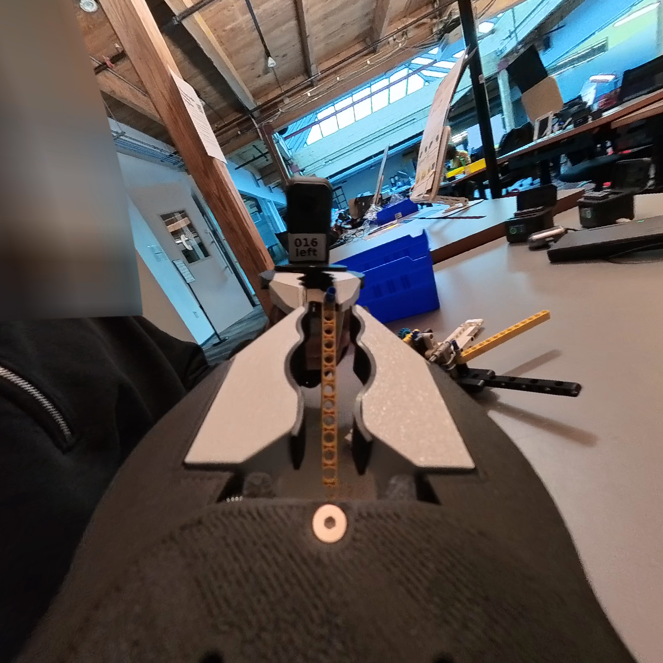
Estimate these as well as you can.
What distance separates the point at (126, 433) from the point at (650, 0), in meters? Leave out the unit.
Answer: 7.62
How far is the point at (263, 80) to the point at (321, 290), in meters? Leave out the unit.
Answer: 6.21
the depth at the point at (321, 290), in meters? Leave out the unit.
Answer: 0.26
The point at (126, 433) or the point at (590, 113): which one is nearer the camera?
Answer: point at (126, 433)
